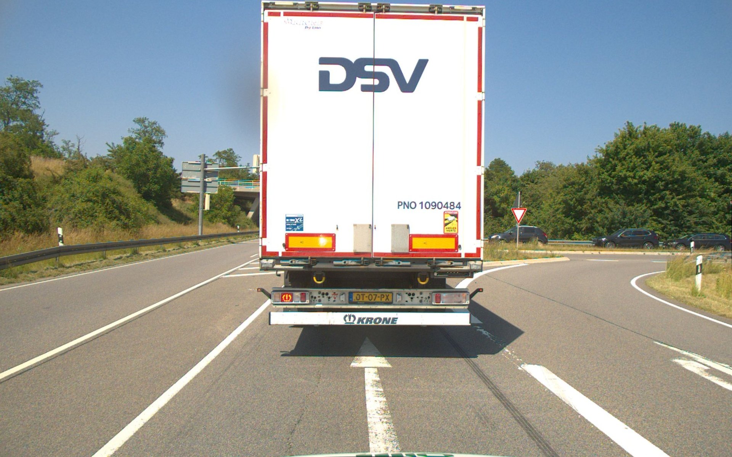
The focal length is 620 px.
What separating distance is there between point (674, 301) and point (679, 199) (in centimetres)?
4015

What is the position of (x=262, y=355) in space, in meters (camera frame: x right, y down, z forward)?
(-1.25, 1.42, 7.04)

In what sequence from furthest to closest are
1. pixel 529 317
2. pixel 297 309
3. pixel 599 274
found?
1. pixel 599 274
2. pixel 529 317
3. pixel 297 309

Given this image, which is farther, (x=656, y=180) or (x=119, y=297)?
(x=656, y=180)

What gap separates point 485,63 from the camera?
7.12 m

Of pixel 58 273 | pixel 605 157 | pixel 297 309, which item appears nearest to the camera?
pixel 297 309

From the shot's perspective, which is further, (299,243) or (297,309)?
(297,309)

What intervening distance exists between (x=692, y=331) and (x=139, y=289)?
1160cm

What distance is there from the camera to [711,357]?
7504 mm

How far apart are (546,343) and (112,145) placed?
74631 mm

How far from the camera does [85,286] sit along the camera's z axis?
15196mm

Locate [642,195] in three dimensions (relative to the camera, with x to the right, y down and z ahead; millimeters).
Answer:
(22539, -2309, 51289)

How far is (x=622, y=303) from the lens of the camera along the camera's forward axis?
44.3 feet

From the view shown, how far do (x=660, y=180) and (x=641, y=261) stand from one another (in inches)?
953

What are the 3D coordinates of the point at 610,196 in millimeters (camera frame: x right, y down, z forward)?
(21093, -2403, 54409)

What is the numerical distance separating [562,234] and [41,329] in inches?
2076

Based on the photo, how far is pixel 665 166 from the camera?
51341mm

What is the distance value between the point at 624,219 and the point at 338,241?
49.0m

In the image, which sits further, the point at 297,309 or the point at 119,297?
the point at 119,297

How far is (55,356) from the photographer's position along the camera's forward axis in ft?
23.5

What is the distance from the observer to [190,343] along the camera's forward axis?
26.1ft

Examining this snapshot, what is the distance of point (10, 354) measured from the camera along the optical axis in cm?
732

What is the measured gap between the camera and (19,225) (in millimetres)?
26042
